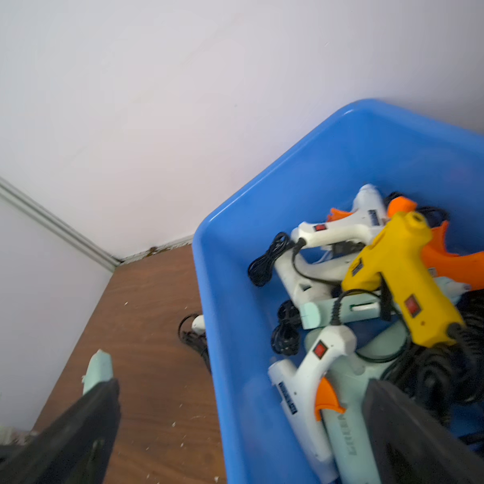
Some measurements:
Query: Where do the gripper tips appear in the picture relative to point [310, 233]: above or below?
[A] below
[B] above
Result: [A] below
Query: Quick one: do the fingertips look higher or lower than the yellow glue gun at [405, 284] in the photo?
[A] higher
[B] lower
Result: [B] lower
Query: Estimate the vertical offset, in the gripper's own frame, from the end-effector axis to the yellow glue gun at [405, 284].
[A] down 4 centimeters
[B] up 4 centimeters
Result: [A] down 4 centimeters
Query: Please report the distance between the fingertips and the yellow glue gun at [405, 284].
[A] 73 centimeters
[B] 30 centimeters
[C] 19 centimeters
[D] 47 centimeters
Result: [C] 19 centimeters
